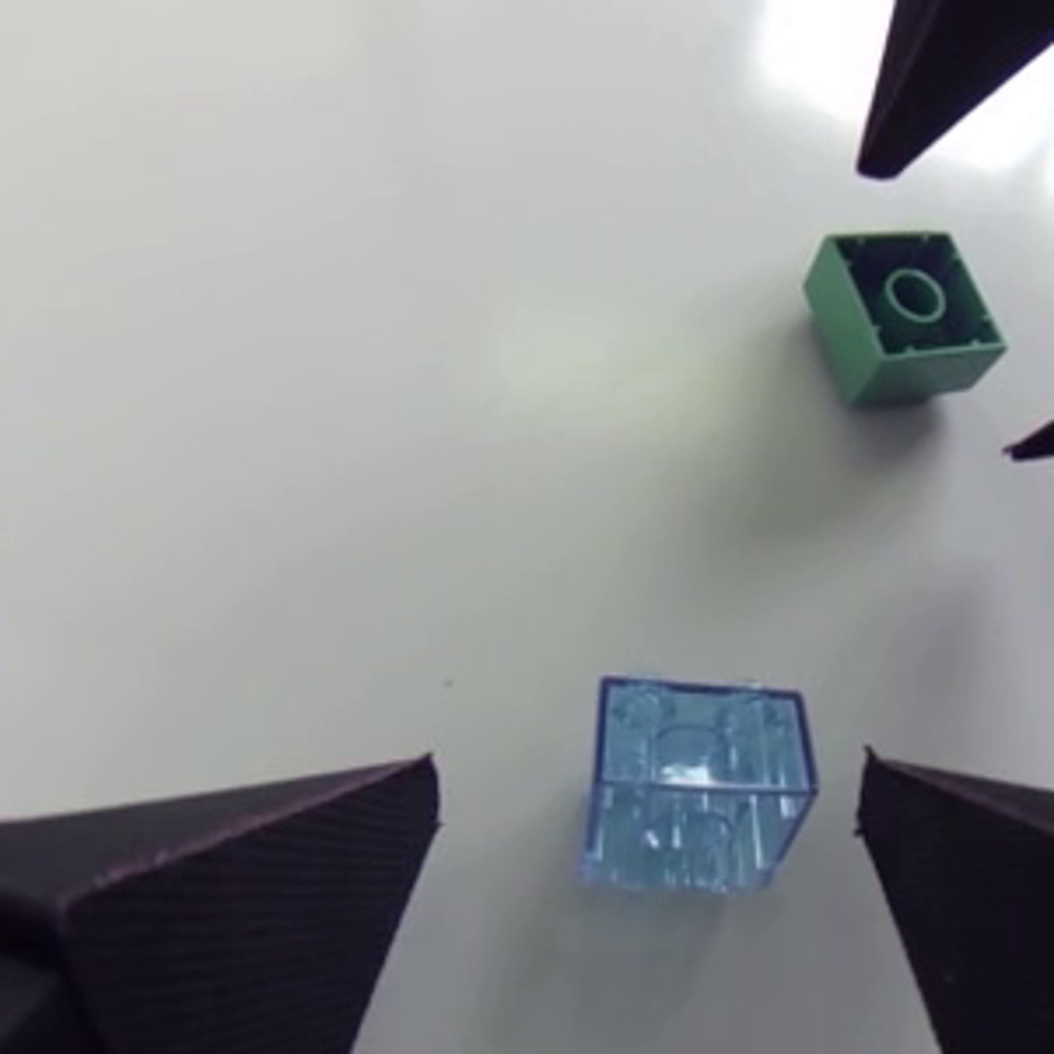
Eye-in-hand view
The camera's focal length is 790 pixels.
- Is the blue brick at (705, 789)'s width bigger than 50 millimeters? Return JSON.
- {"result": false}
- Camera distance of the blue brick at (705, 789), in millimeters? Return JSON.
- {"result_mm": 112}
